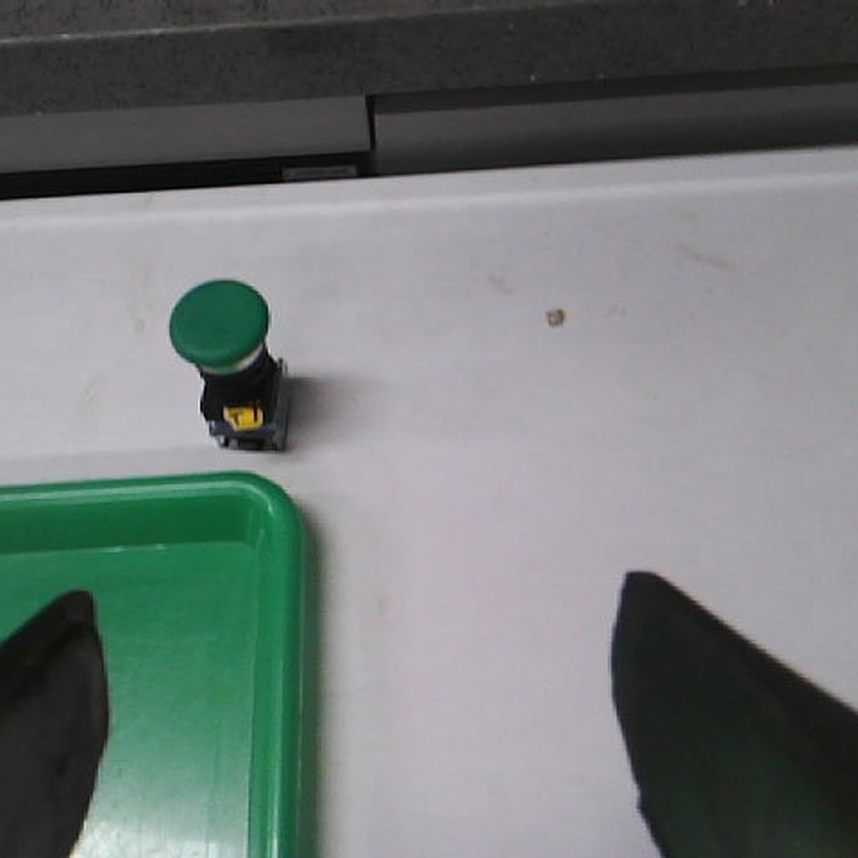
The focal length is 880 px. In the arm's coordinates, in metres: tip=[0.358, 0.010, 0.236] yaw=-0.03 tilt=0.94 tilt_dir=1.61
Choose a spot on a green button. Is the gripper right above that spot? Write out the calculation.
Green button: pixel (233, 367)
Spot straight below the gripper: below the picture
Gap right in the picture ≈ -0.063 m
Gap up in the picture ≈ 0.156 m
Picture right, in the arm's axes = (cos(yaw), sin(yaw)) = (cos(-0.03), sin(-0.03)) = (1.000, -0.030)
Picture up, in the arm's axes = (-sin(yaw), cos(yaw)) = (0.030, 1.000)
Move = gap right × picture right + gap up × picture up = -0.063 × (1.000, -0.030) + 0.156 × (0.030, 1.000) = (-0.058, 0.158) m
Goal = tip + move = (0.358, 0.010) + (-0.058, 0.158) = (0.300, 0.168) m
Distance to move = √((-0.058)² + 0.158²) = 0.168 m
Lined up (within 0.02 m)? 0.168 ≥ 0.02, so no
